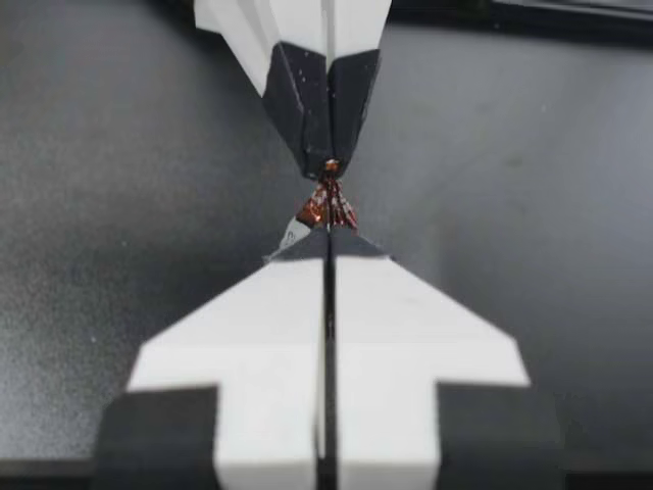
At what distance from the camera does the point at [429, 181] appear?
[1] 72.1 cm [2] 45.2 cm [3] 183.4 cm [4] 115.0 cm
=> [2]
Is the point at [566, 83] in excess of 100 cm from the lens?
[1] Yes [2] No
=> [2]
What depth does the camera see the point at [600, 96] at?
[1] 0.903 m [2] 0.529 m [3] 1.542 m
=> [2]
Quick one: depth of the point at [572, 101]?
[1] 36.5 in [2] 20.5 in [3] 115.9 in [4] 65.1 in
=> [2]
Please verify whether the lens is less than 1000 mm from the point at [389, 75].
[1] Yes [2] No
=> [1]
